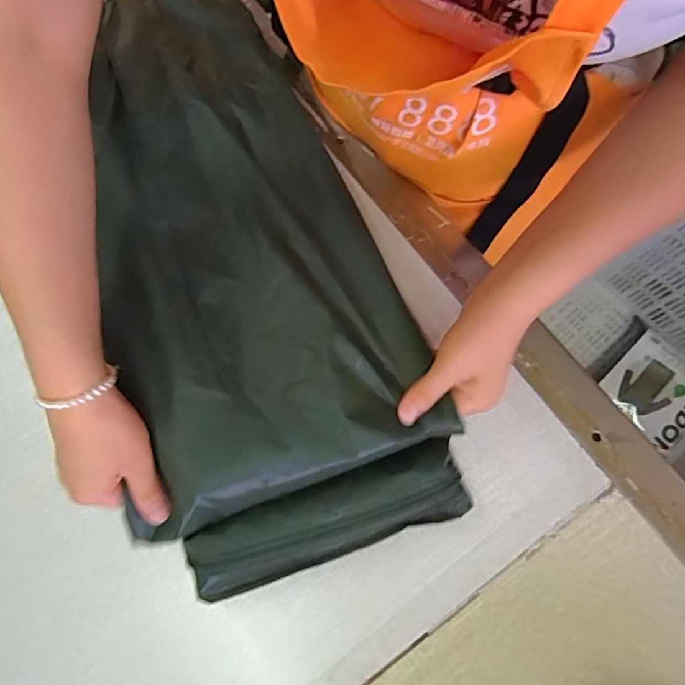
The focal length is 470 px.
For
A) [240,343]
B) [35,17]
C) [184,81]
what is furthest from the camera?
[184,81]

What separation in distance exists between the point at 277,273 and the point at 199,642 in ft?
0.949

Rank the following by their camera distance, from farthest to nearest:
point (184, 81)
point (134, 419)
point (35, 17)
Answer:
1. point (184, 81)
2. point (134, 419)
3. point (35, 17)

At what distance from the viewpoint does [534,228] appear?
0.351 meters

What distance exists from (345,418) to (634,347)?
1.113 meters

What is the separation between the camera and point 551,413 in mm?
418

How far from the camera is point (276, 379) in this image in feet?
1.130

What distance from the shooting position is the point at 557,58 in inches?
8.62

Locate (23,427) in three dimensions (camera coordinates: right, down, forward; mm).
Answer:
(-282, 75, 398)

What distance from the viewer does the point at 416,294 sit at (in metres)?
0.436

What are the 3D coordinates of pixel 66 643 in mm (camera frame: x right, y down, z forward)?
(-214, 233, 356)

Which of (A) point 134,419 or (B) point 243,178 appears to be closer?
(A) point 134,419

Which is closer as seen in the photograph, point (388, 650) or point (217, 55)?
point (388, 650)

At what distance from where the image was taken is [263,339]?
0.350 metres

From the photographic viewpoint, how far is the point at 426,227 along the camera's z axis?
46.1 centimetres

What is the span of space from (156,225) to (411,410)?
0.797 ft

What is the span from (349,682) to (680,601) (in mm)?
261

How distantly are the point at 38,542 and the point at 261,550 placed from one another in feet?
0.625

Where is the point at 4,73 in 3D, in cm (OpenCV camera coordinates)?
(-17.2, -13.7, 22.5)

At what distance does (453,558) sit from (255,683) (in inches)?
6.94

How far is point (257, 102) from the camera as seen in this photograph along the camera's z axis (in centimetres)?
40.1

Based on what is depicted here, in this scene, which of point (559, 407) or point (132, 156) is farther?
point (559, 407)

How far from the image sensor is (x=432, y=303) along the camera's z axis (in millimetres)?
435
